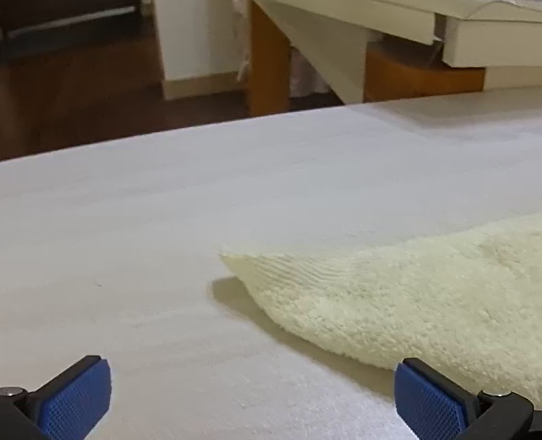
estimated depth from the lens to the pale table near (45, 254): 0.261 metres.
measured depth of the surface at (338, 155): 0.331 metres.
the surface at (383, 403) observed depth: 0.184 metres.
